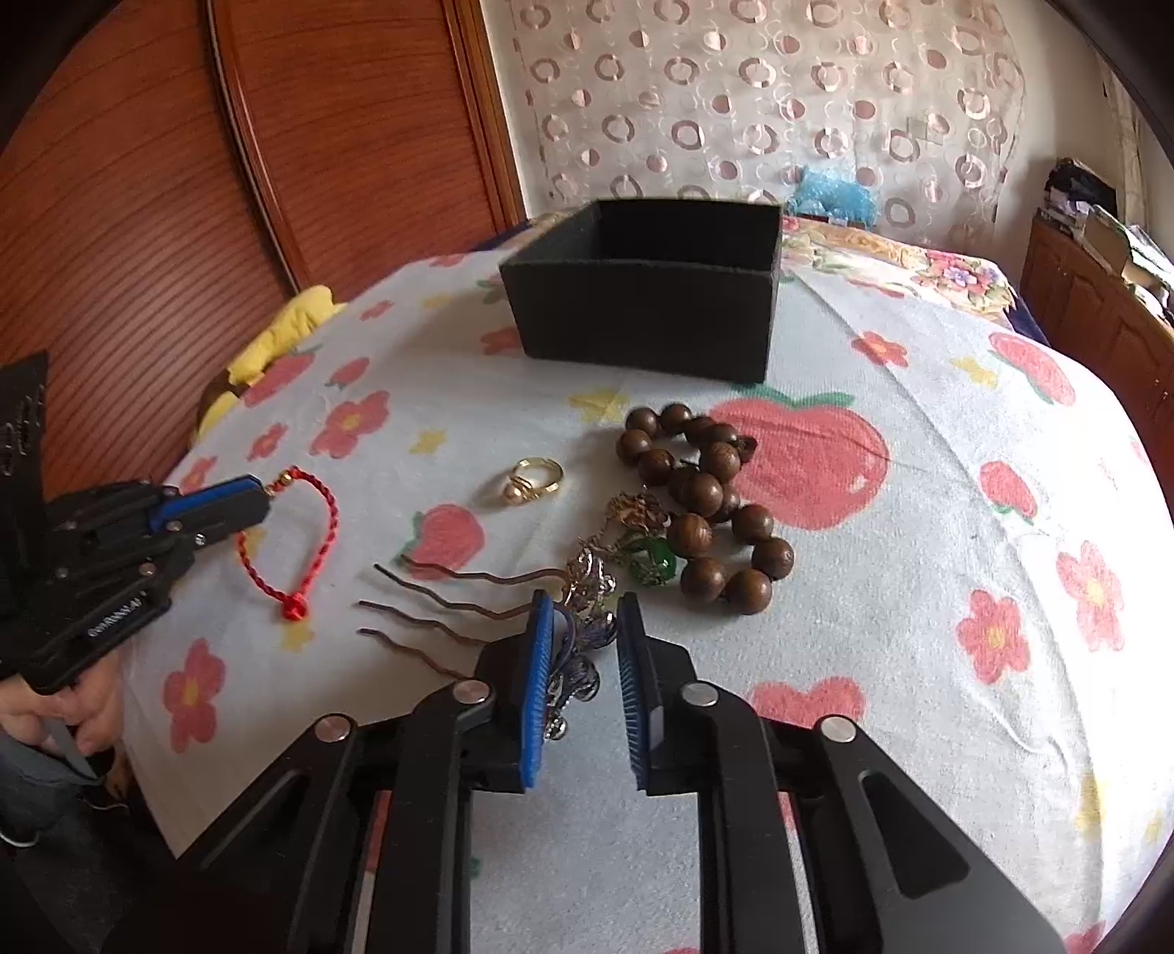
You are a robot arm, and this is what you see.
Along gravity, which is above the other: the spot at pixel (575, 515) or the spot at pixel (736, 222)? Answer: Of the spot at pixel (575, 515) and the spot at pixel (736, 222), the spot at pixel (736, 222) is higher.
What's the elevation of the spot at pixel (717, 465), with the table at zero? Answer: Relative to the table, the height of the spot at pixel (717, 465) is 2.0 cm.
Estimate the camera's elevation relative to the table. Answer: The camera is 12.6 cm above the table.
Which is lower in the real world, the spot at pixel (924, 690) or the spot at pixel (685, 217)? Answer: Of the spot at pixel (924, 690) and the spot at pixel (685, 217), the spot at pixel (924, 690) is lower.
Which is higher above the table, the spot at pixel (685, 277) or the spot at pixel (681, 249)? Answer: The one that's higher is the spot at pixel (685, 277).
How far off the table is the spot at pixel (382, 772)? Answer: Relative to the table, the height of the spot at pixel (382, 772) is 5.6 cm.
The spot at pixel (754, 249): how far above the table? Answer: Measured up from the table, the spot at pixel (754, 249) is at 2.8 cm.
